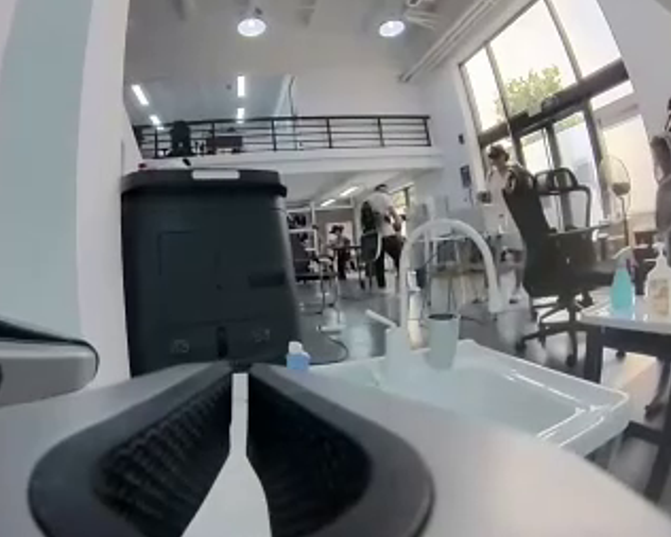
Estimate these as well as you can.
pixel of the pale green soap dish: not found
